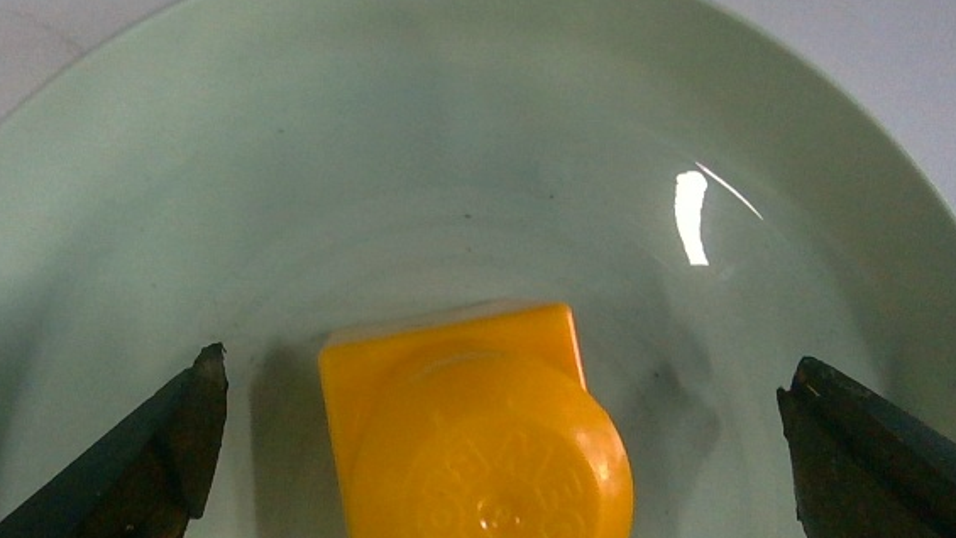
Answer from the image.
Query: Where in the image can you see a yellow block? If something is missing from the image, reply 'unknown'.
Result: (478,471)
